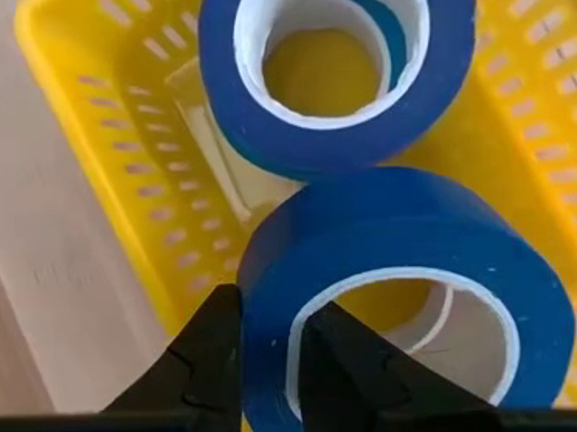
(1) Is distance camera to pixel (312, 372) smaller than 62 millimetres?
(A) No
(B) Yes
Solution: A
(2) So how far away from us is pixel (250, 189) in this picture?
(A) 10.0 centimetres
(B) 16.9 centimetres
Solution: B
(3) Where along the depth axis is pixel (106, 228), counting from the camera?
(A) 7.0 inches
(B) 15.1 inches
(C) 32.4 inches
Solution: A
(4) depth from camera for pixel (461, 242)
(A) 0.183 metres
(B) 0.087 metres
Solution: B
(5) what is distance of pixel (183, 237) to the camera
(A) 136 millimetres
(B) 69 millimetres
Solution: A
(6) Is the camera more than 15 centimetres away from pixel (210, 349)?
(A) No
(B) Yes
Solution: A
